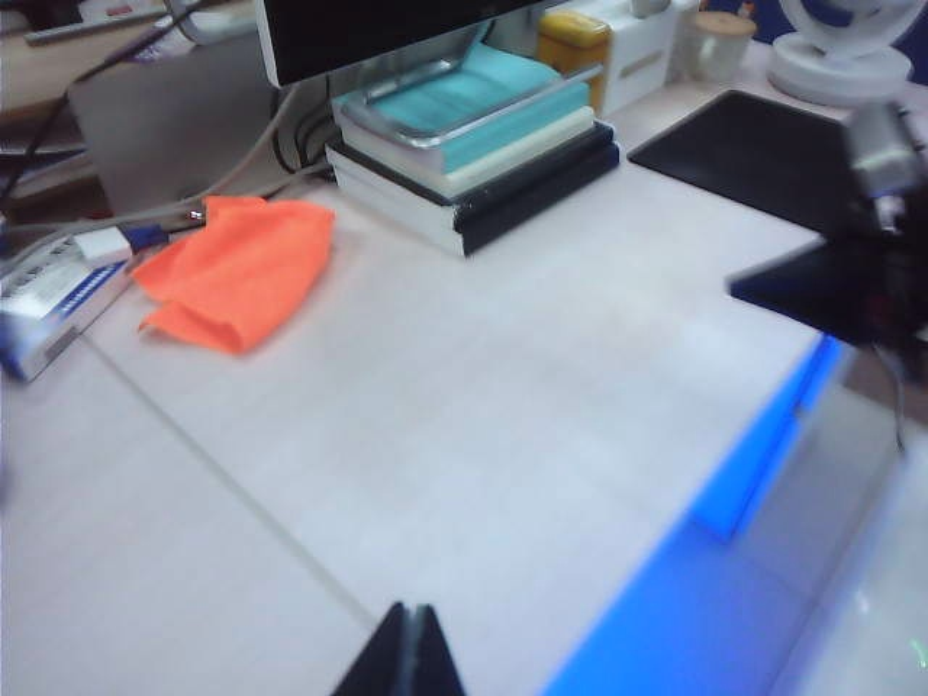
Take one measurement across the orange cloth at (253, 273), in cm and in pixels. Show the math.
Real size ≈ 14.7 cm
Edges: (166, 249), (308, 289)
Size in the image = √((308 − 166)² + (289 − 249)²) = 148 px
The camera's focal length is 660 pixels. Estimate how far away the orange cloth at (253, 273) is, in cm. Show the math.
Distance = focal length × real size / size in the image = 660 × 14.7 / 148 = 65.6 cm
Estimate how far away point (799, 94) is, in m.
1.029
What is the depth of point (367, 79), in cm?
77.0
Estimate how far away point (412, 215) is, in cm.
71.3
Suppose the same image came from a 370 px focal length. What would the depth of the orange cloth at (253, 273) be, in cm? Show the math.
Distance = focal length × real size / size in the image = 370 × 14.7 / 148 = 36.8 cm
